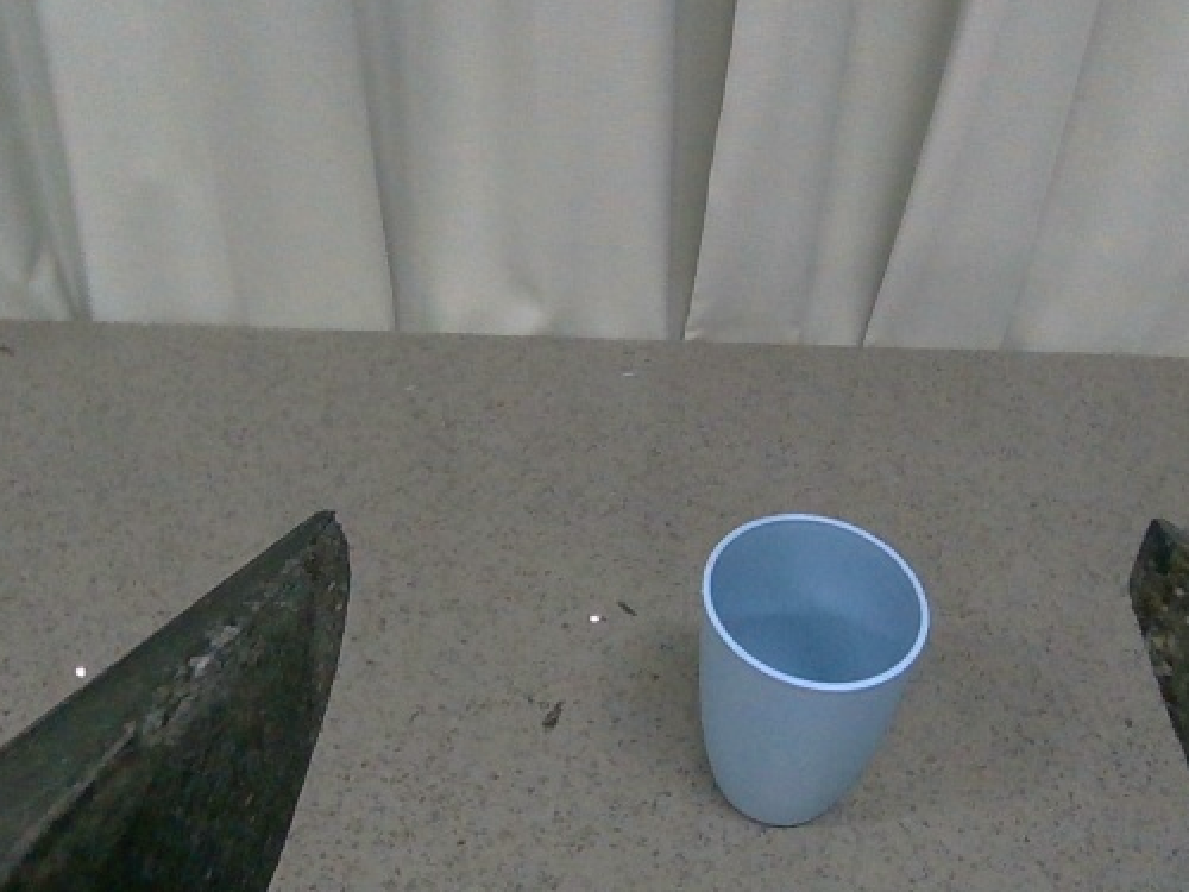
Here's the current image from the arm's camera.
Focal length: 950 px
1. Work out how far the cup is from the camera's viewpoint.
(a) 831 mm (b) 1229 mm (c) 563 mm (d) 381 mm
(d)
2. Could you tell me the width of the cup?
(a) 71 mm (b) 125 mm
(a)
